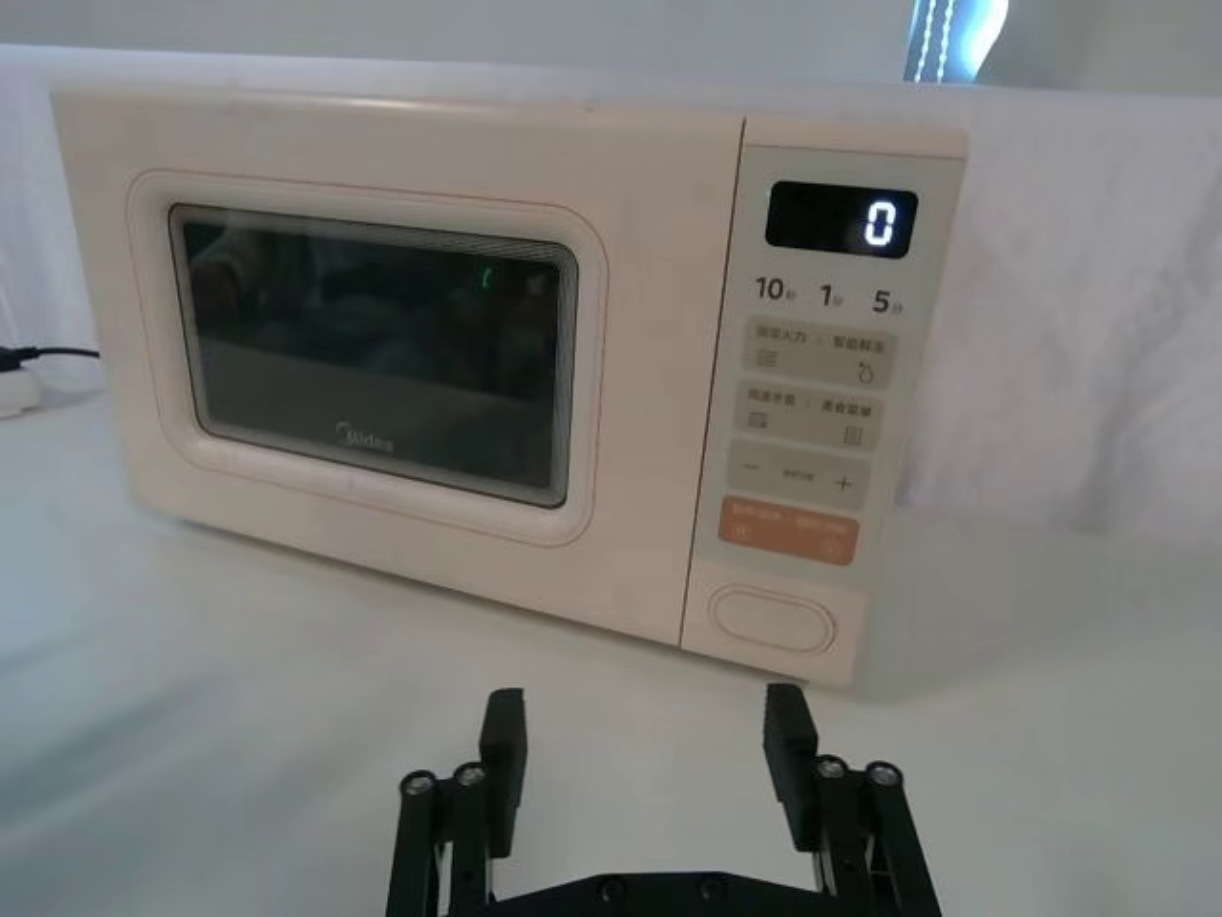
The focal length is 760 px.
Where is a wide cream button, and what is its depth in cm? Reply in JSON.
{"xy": [772, 618], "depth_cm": 34.2}
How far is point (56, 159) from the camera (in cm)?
74.8
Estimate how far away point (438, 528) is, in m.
0.387
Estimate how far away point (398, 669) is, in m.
0.355
